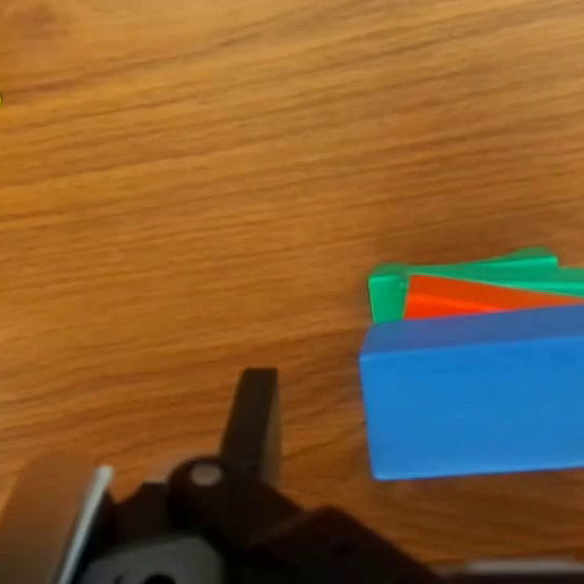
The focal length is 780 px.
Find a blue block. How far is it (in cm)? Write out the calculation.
Pixel: (511, 390)
Edges: (503, 312), (513, 471)
Size in pixels = √((513 − 503)² + (471 − 312)²) = 159 px
Physical size ≈ 3.8 cm
Depth = focal length × physical size / size in pixels = 780 × 3.8 / 159 = 18.6 cm
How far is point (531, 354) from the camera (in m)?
0.177
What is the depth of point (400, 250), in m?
0.283
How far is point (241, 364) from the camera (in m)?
0.298
